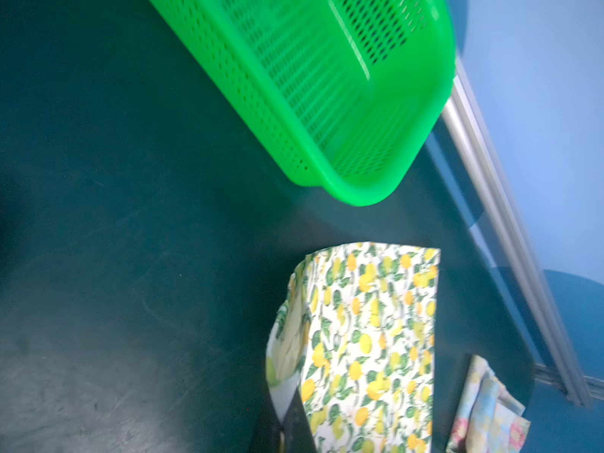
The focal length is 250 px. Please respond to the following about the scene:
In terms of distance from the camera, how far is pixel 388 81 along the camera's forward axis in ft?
1.08

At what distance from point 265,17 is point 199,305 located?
0.935 ft

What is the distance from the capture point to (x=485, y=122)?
0.41 m

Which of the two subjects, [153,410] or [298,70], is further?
[298,70]

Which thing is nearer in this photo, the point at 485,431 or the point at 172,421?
the point at 172,421

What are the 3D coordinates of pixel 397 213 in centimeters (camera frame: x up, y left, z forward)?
(1.7, -14.4, 40.1)

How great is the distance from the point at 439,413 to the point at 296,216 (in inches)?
16.56

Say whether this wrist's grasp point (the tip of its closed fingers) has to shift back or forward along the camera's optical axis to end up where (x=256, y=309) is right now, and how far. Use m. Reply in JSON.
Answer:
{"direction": "forward", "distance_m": 0.170}

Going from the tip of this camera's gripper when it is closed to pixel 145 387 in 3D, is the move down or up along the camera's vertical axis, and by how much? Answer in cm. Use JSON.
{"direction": "down", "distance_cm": 7.7}

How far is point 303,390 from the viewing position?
0.26 m

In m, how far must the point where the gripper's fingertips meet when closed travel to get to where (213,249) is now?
0.17

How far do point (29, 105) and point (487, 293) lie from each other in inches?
29.03

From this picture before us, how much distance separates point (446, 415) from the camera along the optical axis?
1.507 ft

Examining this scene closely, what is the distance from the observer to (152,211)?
212mm

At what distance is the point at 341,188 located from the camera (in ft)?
0.71

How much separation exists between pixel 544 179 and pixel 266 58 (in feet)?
1.48

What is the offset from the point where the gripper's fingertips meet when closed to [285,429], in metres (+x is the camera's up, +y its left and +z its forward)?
(-0.001, -0.003, -0.024)

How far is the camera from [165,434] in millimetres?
212

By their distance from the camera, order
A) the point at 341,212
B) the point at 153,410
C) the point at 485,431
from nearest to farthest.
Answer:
the point at 153,410
the point at 341,212
the point at 485,431

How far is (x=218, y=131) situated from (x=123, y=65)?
3.48 inches

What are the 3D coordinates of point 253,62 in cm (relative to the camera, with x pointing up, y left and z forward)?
(10.5, 3.4, 17.4)

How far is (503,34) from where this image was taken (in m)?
0.33

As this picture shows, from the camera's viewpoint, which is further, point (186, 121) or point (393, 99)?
point (393, 99)

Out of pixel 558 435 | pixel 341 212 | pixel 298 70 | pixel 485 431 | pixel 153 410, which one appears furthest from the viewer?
pixel 558 435

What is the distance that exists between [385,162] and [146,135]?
0.722ft

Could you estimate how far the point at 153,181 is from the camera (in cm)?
21.3

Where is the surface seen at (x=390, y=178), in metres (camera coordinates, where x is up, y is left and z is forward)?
(0.041, -0.080, 0.242)
